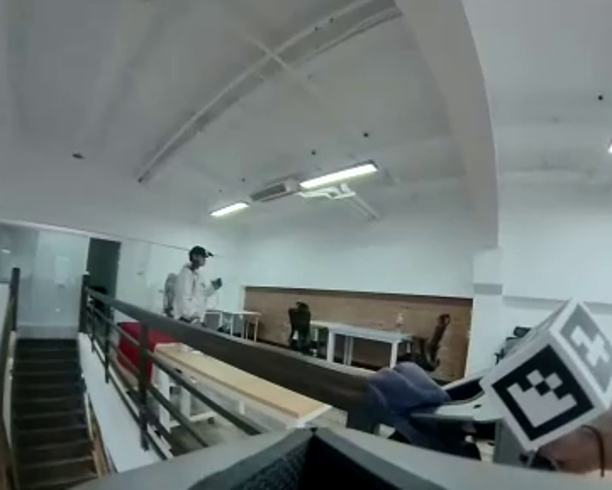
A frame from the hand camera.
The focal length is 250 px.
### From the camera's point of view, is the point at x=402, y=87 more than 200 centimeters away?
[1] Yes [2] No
[1] Yes

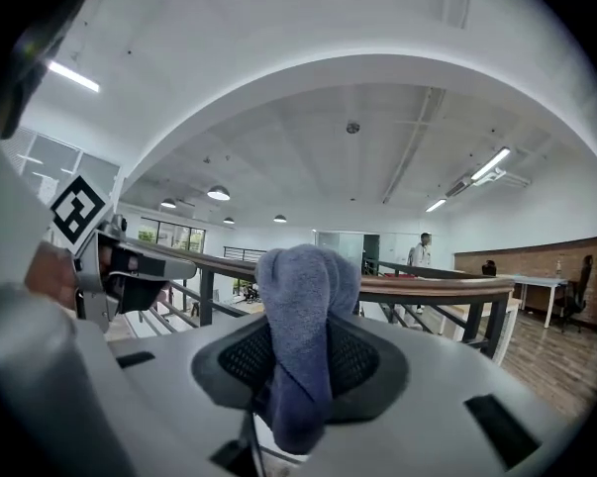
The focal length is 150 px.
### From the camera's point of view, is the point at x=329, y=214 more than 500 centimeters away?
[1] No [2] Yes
[2] Yes

